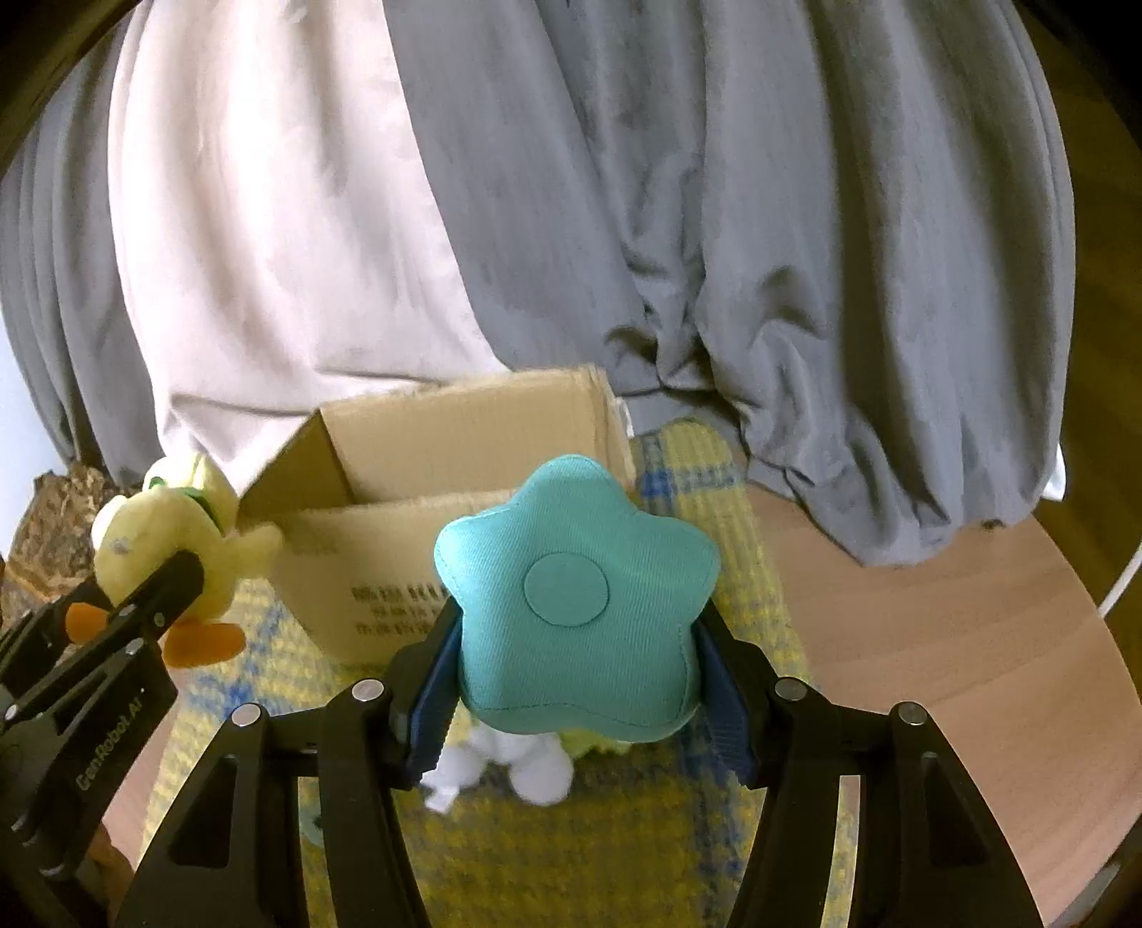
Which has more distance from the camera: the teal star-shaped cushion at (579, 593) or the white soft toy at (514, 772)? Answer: The white soft toy
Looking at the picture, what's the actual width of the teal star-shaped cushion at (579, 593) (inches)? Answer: 2.5 in
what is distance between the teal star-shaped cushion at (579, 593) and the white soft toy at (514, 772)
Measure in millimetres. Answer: 176 mm
